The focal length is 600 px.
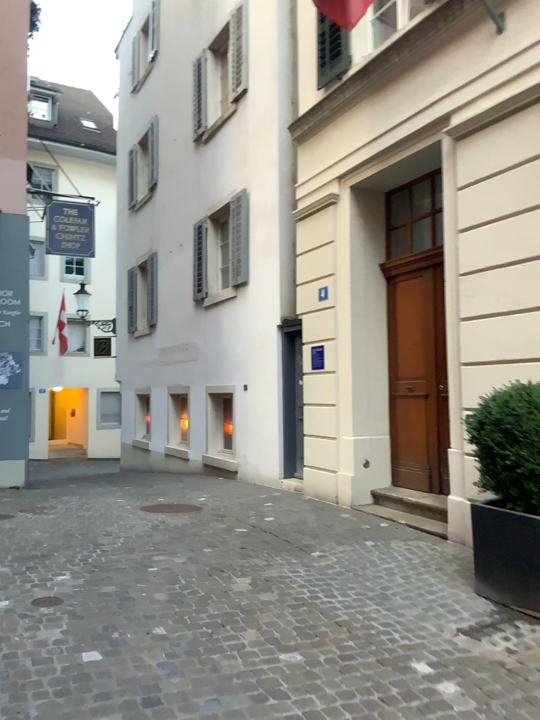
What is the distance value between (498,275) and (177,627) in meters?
3.47

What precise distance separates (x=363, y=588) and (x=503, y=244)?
2791 millimetres

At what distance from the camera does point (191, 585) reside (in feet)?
12.9

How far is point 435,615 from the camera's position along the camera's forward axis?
141 inches

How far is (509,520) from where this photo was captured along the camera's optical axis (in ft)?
12.1

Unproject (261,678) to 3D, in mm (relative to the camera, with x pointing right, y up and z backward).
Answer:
(-33, -1484, -2730)

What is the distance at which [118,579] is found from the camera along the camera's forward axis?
3.94 m

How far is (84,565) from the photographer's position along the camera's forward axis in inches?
165

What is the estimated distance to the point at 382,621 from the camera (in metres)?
3.47

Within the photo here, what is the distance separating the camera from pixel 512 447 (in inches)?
146

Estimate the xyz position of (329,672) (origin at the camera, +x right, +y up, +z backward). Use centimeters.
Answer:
(28, -151, -283)

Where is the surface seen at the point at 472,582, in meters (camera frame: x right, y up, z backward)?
(1.40, -1.59, -4.13)

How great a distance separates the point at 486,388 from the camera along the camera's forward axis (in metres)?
4.82

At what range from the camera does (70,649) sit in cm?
288
